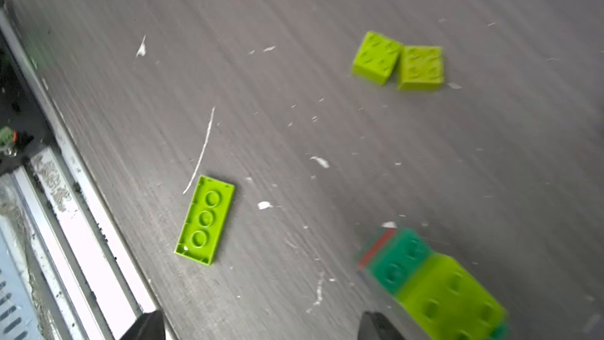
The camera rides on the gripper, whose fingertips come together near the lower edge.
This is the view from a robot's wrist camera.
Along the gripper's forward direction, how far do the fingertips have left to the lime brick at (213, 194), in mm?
168 mm.
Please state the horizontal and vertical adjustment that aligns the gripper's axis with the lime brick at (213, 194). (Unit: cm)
Shift 4.9 cm left and 7.3 cm down.
